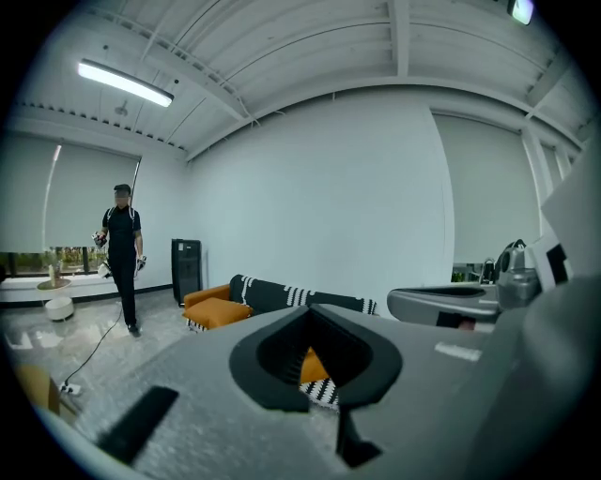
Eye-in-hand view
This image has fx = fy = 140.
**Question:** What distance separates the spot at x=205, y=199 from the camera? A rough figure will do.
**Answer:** Maybe 204 cm.

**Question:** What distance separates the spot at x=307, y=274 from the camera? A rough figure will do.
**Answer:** Maybe 127 cm.

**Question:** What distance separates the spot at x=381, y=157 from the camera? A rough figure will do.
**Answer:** Maybe 100 cm.

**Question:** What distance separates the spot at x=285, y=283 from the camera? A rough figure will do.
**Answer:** Maybe 136 cm.

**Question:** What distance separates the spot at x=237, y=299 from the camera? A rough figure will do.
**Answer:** Maybe 147 cm.

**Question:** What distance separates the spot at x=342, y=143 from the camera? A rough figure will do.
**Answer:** Maybe 114 cm.

